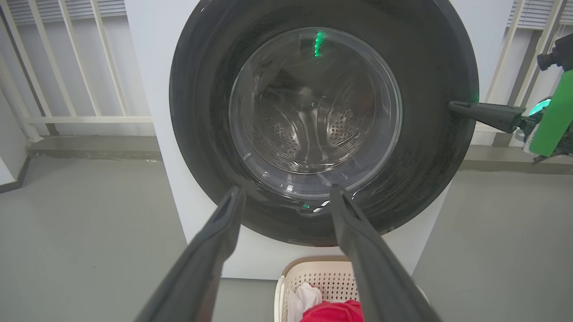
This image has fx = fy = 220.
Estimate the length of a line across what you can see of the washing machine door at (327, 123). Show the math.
Physical size ≈ 49.4 cm
Opposite edges: (173, 123), (474, 123)
Apparent size = 474 − 173 = 301 px
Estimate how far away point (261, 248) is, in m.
0.556
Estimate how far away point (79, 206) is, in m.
0.946
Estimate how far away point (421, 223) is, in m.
0.493
